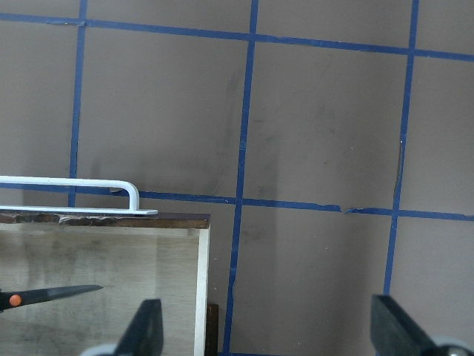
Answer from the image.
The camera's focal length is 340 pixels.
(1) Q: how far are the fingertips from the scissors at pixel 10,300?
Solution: Roughly 27.0 cm.
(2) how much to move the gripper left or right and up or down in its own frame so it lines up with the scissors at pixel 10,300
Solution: 21.9 cm to the left, then 6.5 cm down.
